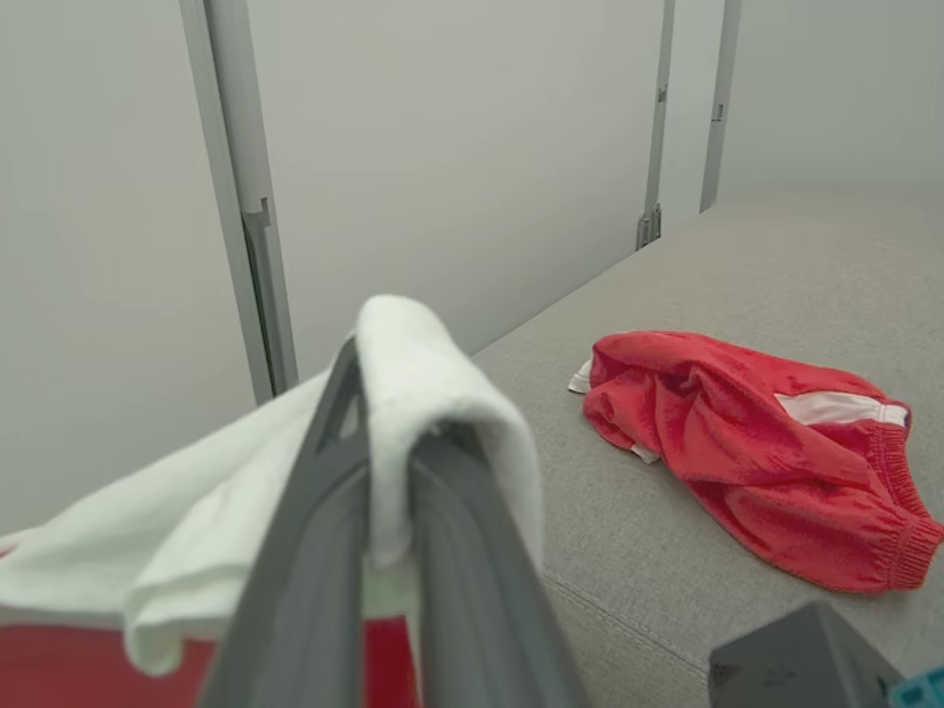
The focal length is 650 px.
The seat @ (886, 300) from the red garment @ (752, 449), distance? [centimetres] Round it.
44 centimeters

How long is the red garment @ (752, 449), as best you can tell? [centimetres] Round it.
26 centimeters

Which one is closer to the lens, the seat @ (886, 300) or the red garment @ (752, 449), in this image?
The red garment

